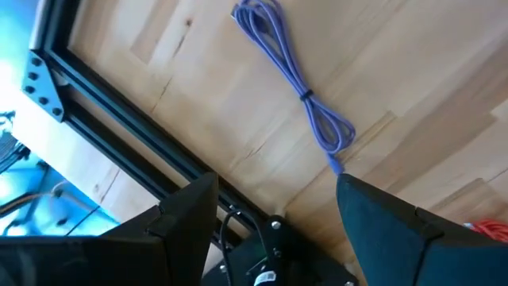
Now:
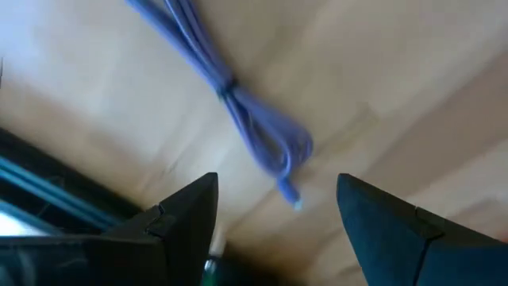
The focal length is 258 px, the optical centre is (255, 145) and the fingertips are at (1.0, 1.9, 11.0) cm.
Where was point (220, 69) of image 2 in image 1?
[303, 83]
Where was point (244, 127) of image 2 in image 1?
[313, 120]
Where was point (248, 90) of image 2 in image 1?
[317, 97]
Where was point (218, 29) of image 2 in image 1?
[305, 62]
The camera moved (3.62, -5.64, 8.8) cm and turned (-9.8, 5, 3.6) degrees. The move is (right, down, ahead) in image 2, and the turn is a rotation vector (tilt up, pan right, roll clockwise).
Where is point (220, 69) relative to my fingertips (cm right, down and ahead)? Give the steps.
In image 1: (303, 83)
Lens distortion: small
With the camera's turn undone = (303, 83) rotated by (9.8, -5, -3.6) degrees = (277, 33)
Shift in x = 277 - 220 = 57 px
Pixels from centre = 277 - 255 = 22 px
Depth = (focal length · move right - pixels from centre · move ahead) / shift = (258 · 3.62 - 22 · 8.8) / 57 = (933.96 - 193.6) / 57 = 740.36 / 57 = 13.0 cm
Right of the camera = (x - centre x) · depth / focal length = (220 - 255) · 13.0 / 258 = -1.8 cm
Down from the camera = (y - centre y) · depth / focal length = (69 - 145) · 13.0 / 258 = -3.8 cm
From the fingertips = (right, down, depth) - fingertips = (-1.8, -3.8, 13.0) - (1.0, 1.9, 11.0) = (-2.8, -5.7, 2.0) cm
Between the fingers? no
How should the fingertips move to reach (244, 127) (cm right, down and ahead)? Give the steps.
In image 1: (313, 120)
Lens distortion: small
With the camera's turn undone = (313, 120) rotated by (9.8, -5, -3.6) degrees = (288, 72)
Shift in y = 72 - 127 = -55 px
Pixels from centre = 72 - 145 = -73 px
Depth = (focal length · move down - pixels from centre · move ahead) / shift = (258 · (-5.64) - (-73) · 8.8) / (-55) = (-1455.12 - (-642.4)) / (-55) = -812.72 / (-55) = 14.8 cm
Right of the camera = (x - centre x) · depth / focal length = (244 - 255) · 14.8 / 258 = -0.6 cm
Down from the camera = (y - centre y) · depth / focal length = (127 - 145) · 14.8 / 258 = -1.0 cm
From the fingertips = (right, down, depth) - fingertips = (-0.6, -1.0, 14.8) - (1.0, 1.9, 11.0) = (-1.6, -2.9, 3.8) cm
Between the fingers? no
